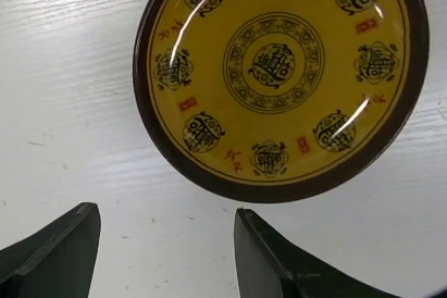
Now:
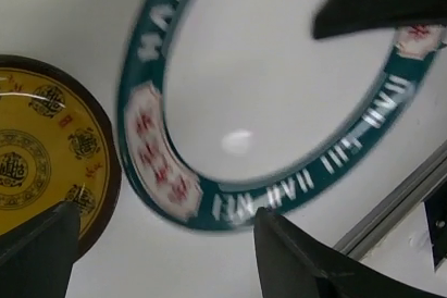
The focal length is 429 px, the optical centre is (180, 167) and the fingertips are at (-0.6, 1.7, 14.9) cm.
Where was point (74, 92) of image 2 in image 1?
out of view
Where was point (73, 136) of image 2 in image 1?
[366, 49]
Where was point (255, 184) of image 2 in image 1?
out of view
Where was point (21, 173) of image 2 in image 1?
[283, 73]
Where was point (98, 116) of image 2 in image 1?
[415, 35]
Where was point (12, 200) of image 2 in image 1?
[260, 101]
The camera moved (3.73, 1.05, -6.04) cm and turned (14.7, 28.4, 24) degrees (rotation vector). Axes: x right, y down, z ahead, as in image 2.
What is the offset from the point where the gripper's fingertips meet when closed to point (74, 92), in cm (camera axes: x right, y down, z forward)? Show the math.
Match in image 1: out of view, so can't triangulate
Depth by eye ≈ 30.4 cm
Right of the camera = (x - centre x) * depth / focal length = (74 - 180) * 30.4 / 429 = -7.5 cm
Down from the camera = (y - centre y) * depth / focal length = (92 - 167) * 30.4 / 429 = -5.3 cm
Offset = (right, down, depth) - fingertips = (-7.5, -5.3, 30.4) - (-0.6, 1.7, 14.9) = (-6.9, -7.0, 15.5) cm
Between the fingers? no
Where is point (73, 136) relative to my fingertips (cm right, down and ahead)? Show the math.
Match in image 1: (366, 49)
Lens distortion: small
With the camera's turn undone = (366, 49) rotated by (-14.7, -28.4, -24) degrees = (110, 148)
Disparity in x = 110 - 73 = 37 px
Pixels from centre = 110 - 180 = -70 px
Depth = (focal length * move right - pixels from centre * move ahead) / disparity = (429 * 3.73 - (-70) * (-6.04)) / 37 = (1600.17 - 422.8) / 37 = 1177.37 / 37 = 31.8 cm
Right of the camera = (x - centre x) * depth / focal length = (73 - 180) * 31.8 / 429 = -7.9 cm
Down from the camera = (y - centre y) * depth / focal length = (136 - 167) * 31.8 / 429 = -2.3 cm
Offset = (right, down, depth) - fingertips = (-7.9, -2.3, 31.8) - (-0.6, 1.7, 14.9) = (-7.3, -4.0, 16.9) cm
Between the fingers? no
